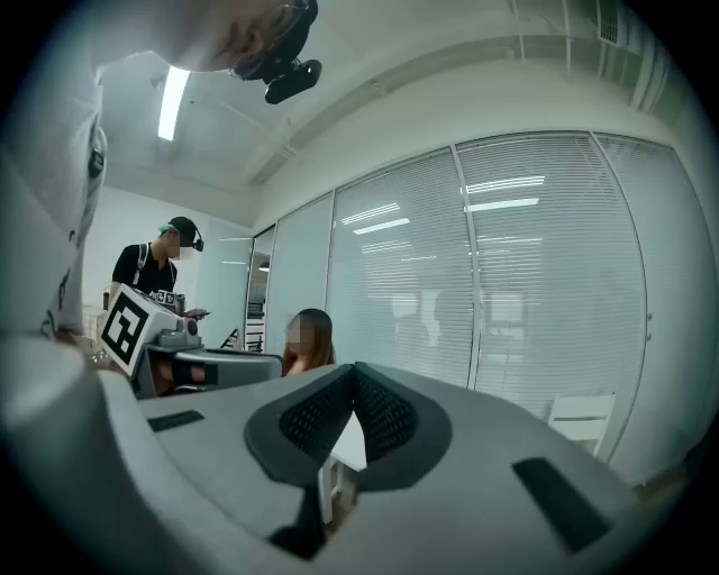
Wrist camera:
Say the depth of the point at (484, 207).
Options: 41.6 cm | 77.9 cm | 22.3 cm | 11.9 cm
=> 77.9 cm
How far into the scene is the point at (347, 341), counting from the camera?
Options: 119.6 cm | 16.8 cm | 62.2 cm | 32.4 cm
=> 119.6 cm
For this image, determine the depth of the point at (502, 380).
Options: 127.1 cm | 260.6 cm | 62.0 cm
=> 62.0 cm
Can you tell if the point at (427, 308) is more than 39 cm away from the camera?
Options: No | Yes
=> Yes
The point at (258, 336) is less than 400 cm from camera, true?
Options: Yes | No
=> Yes
